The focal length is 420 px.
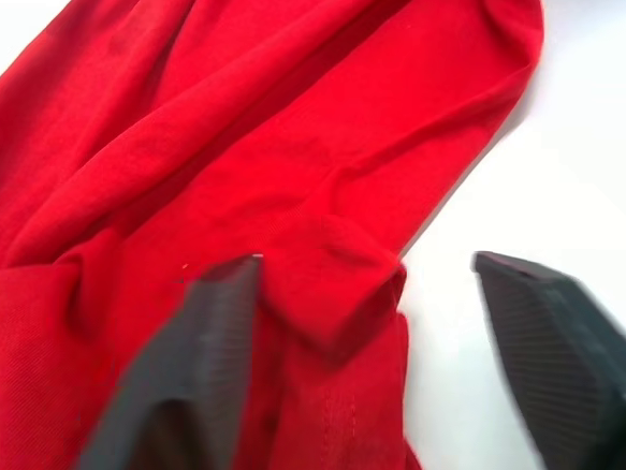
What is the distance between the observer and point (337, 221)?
0.110 metres

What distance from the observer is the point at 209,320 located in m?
0.069

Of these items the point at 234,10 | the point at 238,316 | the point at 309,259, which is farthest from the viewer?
the point at 234,10

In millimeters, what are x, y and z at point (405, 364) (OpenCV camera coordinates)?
(22, 30, 99)

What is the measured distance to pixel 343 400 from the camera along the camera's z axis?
0.092 meters

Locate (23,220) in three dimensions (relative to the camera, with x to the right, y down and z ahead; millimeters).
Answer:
(-85, -4, 124)

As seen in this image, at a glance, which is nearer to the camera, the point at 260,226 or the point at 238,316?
the point at 238,316

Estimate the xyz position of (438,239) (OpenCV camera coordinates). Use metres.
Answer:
(0.038, 0.001, 0.127)

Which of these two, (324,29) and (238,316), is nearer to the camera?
(238,316)

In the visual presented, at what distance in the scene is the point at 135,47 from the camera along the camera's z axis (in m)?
0.142

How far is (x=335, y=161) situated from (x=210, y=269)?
54mm

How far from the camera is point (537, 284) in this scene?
0.245 ft

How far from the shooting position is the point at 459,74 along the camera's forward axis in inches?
5.29

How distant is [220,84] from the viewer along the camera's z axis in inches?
4.98

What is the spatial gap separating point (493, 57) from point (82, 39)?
0.142m

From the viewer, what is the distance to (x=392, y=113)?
0.130 meters

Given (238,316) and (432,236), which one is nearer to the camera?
(238,316)

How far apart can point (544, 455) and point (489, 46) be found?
4.75 inches

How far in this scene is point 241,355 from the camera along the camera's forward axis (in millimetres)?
78

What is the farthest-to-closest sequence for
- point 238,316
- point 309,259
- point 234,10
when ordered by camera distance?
point 234,10
point 309,259
point 238,316

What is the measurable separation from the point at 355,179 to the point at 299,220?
21 millimetres

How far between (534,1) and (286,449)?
0.502 feet

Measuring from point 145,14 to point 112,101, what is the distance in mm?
37
